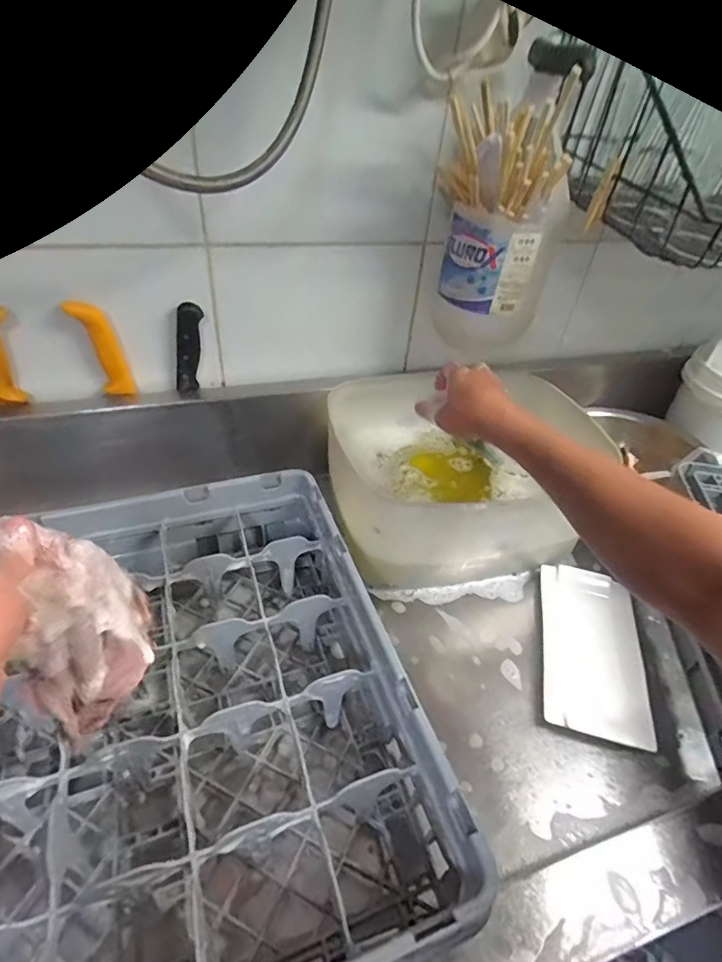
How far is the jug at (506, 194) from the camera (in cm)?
60.8
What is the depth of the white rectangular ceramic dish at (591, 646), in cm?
63.6
